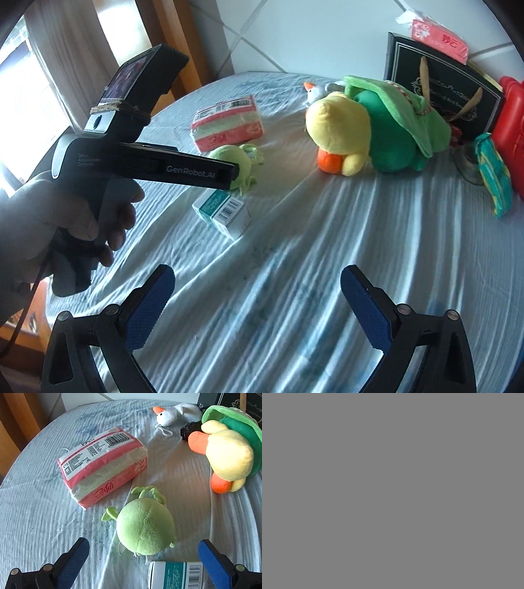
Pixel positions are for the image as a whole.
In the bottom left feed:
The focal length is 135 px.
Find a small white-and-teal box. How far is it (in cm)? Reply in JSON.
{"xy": [175, 577], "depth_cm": 12.2}
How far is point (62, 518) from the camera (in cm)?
18.4
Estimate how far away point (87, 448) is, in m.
0.167
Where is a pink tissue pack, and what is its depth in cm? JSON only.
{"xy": [103, 468], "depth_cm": 15.8}
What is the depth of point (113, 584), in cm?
14.6
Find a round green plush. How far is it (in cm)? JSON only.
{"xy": [146, 526], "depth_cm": 13.4}
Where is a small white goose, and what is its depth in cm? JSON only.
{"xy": [166, 416], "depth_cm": 25.5}
